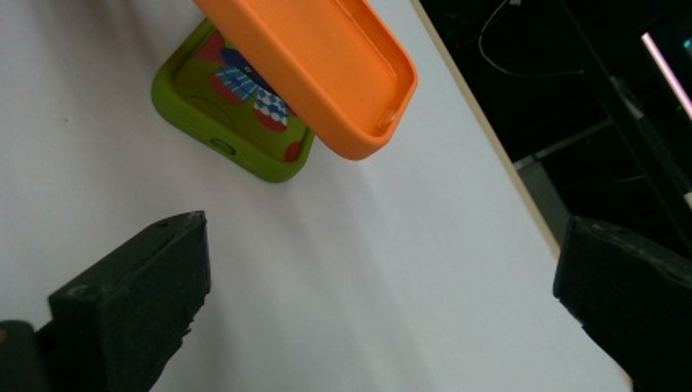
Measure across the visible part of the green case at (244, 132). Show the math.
Physical span ≈ 7.3 cm
Edge pixels: (173, 54), (288, 179)
Span in pixels = √((288 - 173)² + (179 - 54)²) = 170 px
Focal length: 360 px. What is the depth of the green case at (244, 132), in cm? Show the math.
Depth = focal length · physical span / span in pixels = 360 · 7.3 / 170 = 15.5 cm
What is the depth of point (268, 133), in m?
0.171
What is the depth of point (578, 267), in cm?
8.0
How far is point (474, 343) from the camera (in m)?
0.226
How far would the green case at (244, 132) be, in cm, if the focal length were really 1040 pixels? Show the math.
Depth = focal length · physical span / span in pixels = 1040 · 7.3 / 170 = 44.7 cm
